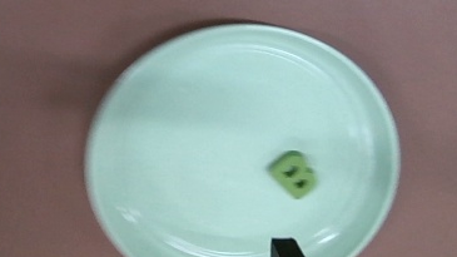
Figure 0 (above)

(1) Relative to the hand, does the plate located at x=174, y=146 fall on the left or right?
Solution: right
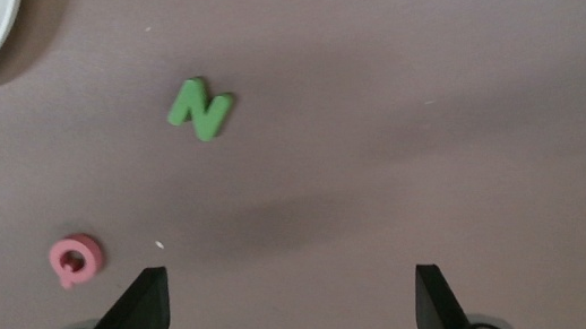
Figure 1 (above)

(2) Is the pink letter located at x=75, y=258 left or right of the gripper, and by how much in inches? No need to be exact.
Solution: left: 6
